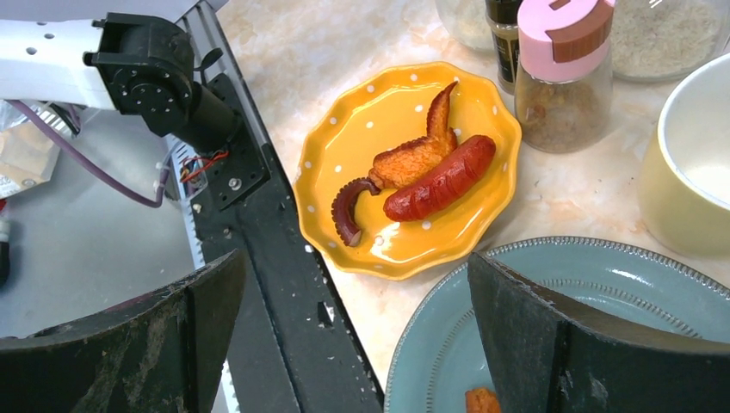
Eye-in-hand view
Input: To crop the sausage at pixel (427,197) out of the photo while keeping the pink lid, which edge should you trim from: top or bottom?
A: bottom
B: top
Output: A
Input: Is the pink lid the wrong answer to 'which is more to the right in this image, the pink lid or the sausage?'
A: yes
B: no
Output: B
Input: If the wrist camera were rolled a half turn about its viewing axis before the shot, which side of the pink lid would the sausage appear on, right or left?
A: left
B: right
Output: B
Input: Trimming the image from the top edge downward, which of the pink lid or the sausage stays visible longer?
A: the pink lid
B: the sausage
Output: B
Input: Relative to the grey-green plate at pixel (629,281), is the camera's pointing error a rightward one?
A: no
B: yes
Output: A
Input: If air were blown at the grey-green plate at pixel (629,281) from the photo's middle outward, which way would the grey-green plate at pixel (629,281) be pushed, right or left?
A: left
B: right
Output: B
